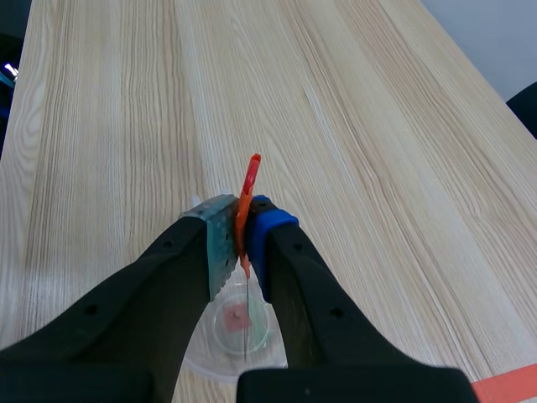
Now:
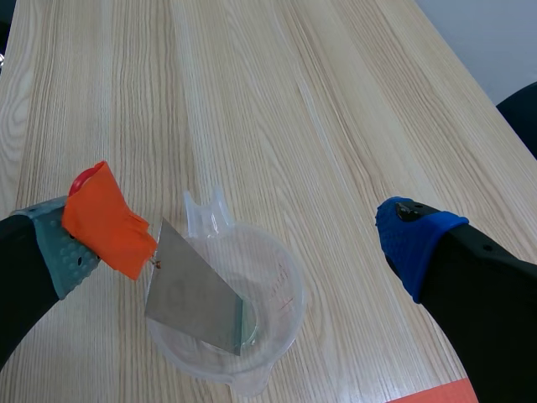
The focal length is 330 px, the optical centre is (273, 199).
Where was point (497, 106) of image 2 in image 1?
[508, 102]
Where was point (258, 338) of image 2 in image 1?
[270, 342]
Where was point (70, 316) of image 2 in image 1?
hidden
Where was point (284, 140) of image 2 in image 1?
[292, 144]
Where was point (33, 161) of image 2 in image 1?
[47, 171]
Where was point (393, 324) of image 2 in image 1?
[405, 326]
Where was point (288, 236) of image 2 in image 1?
hidden
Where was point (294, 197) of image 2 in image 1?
[302, 200]
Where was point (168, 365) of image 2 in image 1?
[181, 370]
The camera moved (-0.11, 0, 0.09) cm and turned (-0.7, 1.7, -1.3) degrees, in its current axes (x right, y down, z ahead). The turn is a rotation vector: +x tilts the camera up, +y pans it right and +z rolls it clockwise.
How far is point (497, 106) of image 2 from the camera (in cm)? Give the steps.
Match in image 1: (508, 102)
Lens distortion: small
Corrected for the turn = (508, 102) rotated by (0.7, -1.7, 1.3) degrees = (496, 105)
Disparity in x = 496 - 497 = -1 px, too small to triangulate
Estimated depth ≈ 43.4 cm
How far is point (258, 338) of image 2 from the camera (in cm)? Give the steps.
Match in image 1: (270, 342)
Lens distortion: small
Corrected for the turn = (270, 342) rotated by (0.7, -1.7, 1.3) degrees = (257, 337)
Disparity in x = 257 - 258 = -1 px, too small to triangulate
Estimated depth ≈ 26.0 cm
